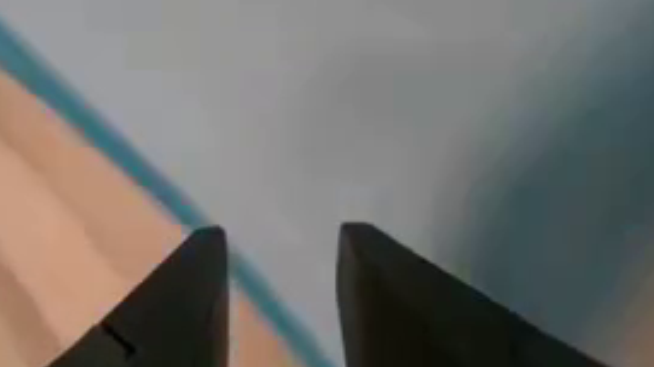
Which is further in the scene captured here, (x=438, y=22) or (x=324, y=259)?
(x=324, y=259)

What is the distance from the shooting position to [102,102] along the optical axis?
204 millimetres

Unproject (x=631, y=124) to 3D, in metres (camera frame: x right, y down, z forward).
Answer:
(0.046, -0.010, 0.129)

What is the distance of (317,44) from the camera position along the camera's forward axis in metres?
0.159

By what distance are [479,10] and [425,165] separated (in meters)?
0.031

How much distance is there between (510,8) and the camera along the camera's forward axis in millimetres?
135

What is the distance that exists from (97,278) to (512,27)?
0.144 metres

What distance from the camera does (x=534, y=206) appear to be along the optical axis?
142mm

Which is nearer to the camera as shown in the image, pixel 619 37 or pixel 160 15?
pixel 619 37

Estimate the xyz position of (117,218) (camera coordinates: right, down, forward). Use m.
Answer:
(-0.059, 0.010, 0.213)

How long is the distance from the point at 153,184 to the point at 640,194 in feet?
0.382

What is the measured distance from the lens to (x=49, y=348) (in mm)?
251

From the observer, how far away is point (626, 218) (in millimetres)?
134

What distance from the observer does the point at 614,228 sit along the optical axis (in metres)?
0.135

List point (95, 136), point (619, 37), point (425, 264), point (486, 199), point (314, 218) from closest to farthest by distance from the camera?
point (425, 264) → point (619, 37) → point (486, 199) → point (314, 218) → point (95, 136)

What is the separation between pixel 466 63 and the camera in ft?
0.466

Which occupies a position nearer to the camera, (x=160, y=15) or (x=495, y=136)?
(x=495, y=136)

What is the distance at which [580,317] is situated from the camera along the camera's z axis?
0.468 feet

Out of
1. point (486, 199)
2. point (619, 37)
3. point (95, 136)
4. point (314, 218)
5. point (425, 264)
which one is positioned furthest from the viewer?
point (95, 136)

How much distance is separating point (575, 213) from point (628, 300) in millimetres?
16

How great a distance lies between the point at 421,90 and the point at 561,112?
25mm

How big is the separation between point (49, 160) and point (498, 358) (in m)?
0.184

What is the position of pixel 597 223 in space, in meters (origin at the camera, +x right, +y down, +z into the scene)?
(0.043, 0.006, 0.137)
